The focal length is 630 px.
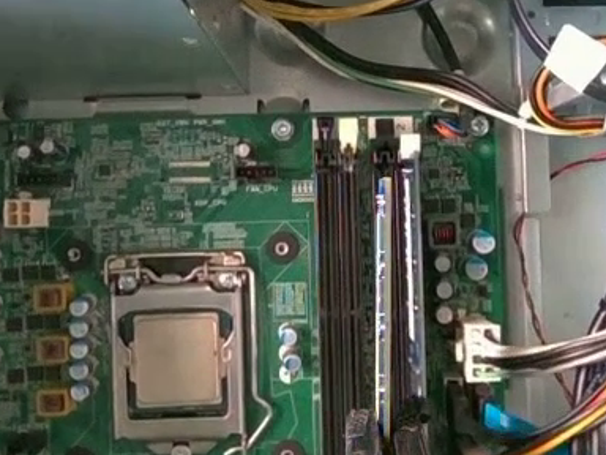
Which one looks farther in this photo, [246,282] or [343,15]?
[246,282]

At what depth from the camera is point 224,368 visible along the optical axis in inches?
8.94

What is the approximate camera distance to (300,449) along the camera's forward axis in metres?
0.231

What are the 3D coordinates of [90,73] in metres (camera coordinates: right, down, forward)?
(-0.067, -0.049, 0.201)

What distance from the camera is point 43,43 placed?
6.48 inches

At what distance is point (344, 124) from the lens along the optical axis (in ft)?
0.697

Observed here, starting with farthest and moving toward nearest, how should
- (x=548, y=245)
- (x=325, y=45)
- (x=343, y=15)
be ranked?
(x=548, y=245), (x=325, y=45), (x=343, y=15)

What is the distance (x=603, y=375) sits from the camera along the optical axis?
180mm

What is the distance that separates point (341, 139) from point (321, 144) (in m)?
0.013

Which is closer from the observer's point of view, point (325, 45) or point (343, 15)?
point (343, 15)

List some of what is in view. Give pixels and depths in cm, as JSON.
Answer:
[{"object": "motherboard", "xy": [2, 327], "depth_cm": 23.5}, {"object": "processor socket", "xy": [177, 359], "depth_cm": 22.7}]

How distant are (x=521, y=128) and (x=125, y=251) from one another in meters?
0.154

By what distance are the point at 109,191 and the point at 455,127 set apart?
12.8 centimetres

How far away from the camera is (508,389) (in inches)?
9.27

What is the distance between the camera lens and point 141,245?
0.232 meters

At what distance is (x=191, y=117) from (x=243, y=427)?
11.3 cm

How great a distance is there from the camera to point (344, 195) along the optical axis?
223 millimetres

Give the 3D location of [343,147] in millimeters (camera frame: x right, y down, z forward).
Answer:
(14, -28, 215)
